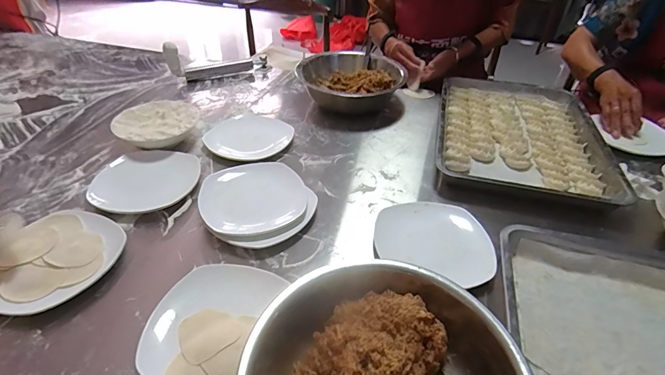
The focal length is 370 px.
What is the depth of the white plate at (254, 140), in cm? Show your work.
Opposite edges: (201, 138), (293, 138)
Physical size ≈ 20.4 cm
Apparent size = 293 - 201 = 92 px
Depth = focal length · physical size / apparent size = 370 · 20.4 / 92 = 82.0 cm
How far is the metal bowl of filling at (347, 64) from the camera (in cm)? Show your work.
Opposite edges: (295, 73), (407, 74)
Physical size ≈ 29.7 cm
Apparent size = √((407 - 295)² + (74 - 73)²) = 112 px
Depth = focal length · physical size / apparent size = 370 · 29.7 / 112 = 98.1 cm
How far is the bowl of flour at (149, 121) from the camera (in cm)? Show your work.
Opposite edges: (110, 129), (200, 116)
Physical size ≈ 20.0 cm
Apparent size = √((200 - 110)² + (129 - 116)²) = 91 px
Depth = focal length · physical size / apparent size = 370 · 20.0 / 91 = 81.3 cm
